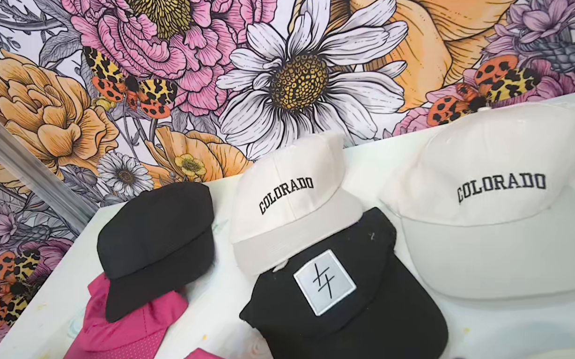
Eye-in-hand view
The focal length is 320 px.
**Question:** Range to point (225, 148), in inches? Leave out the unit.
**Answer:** 23.9

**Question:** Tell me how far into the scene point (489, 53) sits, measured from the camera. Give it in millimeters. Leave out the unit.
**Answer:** 446

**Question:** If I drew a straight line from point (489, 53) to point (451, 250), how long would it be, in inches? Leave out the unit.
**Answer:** 11.3

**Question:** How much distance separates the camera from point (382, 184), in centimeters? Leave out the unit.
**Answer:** 45.1

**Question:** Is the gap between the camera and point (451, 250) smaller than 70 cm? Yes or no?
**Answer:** yes

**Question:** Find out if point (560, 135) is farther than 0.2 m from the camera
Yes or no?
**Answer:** yes

